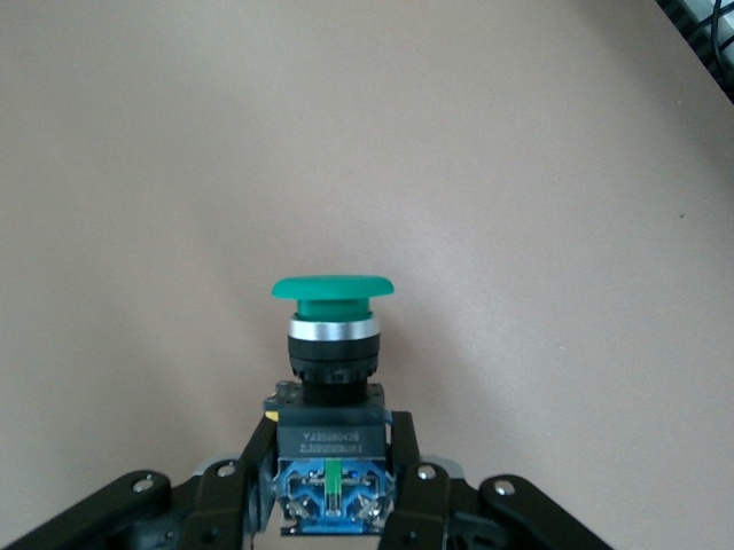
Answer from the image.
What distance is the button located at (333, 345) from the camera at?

12.8 centimeters from the camera.

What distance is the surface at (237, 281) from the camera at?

29.2 centimeters from the camera.

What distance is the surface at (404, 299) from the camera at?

28.1 centimeters from the camera.

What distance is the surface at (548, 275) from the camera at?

27.4 centimeters from the camera.

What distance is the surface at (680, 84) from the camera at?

27.2 centimeters from the camera.

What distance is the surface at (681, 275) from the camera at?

26.7 centimeters from the camera.

